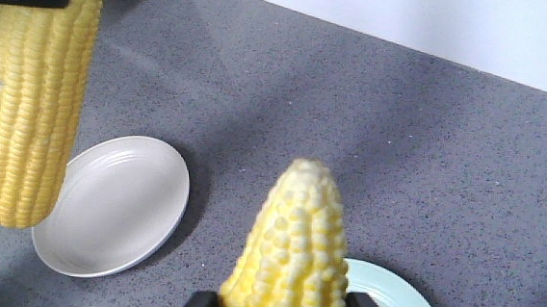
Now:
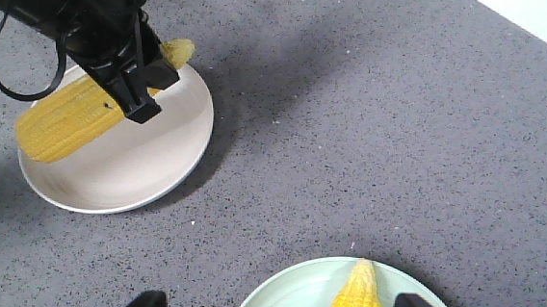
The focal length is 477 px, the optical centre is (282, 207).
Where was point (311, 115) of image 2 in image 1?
[270, 158]
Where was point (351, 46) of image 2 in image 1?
[293, 97]
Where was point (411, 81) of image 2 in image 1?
[346, 113]
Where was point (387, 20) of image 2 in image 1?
[317, 71]
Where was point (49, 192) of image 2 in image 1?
[63, 268]
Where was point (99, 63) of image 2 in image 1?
moved
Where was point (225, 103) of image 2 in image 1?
[198, 165]
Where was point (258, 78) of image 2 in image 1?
[221, 139]
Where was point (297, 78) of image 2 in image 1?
[253, 132]
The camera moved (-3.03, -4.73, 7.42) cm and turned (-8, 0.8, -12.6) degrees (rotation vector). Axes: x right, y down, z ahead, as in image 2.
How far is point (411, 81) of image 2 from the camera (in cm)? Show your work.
In image 1: (346, 113)
Lens distortion: small
Without the rotation = (346, 113) rotated by (8, -0.8, 12.6) degrees = (369, 59)
Disparity in x = 369 - 411 = -42 px
Pixels from centre = 369 - 282 = 87 px
Depth = (focal length * move right - pixels from centre * move ahead) / disparity = (477 * (-3.03) - 87 * 7.42) / (-42) = (-1445.31 - 645.54) / (-42) = -2090.85 / (-42) = 49.8 cm
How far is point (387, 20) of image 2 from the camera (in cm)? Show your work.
In image 1: (317, 71)
Lens distortion: small
Without the rotation = (317, 71) rotated by (8, -0.8, 12.6) degrees = (350, 7)
Disparity in x = 350 - 387 = -37 px
Pixels from centre = 350 - 282 = 68 px
Depth = (focal length * move right - pixels from centre * move ahead) / disparity = (477 * (-3.03) - 68 * 7.42) / (-37) = (-1445.31 - 504.56) / (-37) = -1949.87 / (-37) = 52.7 cm
